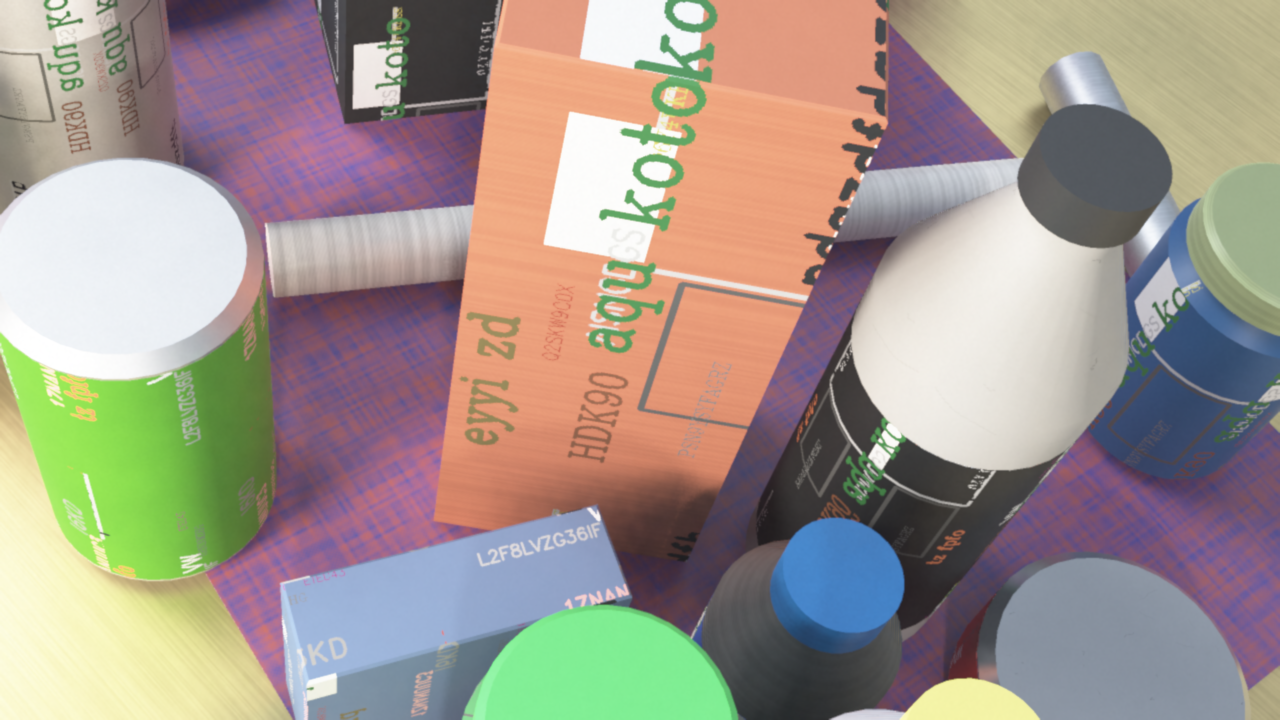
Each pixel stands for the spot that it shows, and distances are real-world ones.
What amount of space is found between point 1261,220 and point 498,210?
0.251 meters

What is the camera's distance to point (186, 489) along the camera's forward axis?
411 mm

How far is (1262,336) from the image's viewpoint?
465 mm

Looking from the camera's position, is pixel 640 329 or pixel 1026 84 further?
pixel 1026 84

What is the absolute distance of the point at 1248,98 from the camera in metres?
0.651

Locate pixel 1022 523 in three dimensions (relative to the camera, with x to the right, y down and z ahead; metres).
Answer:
(0.129, 0.055, 0.518)

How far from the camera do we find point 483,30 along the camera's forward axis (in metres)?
0.538

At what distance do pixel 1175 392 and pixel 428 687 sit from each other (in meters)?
0.256

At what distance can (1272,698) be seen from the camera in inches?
19.66

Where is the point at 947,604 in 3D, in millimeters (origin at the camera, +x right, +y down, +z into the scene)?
(99, 79, 497)

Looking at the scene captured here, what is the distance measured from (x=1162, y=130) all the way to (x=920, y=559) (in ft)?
0.951

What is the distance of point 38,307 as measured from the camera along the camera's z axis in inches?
14.15

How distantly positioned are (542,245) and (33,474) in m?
0.205

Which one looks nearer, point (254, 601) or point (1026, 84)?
point (254, 601)

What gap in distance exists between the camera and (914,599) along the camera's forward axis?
45.0cm

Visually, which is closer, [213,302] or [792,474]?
[213,302]

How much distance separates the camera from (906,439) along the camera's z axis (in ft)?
1.257
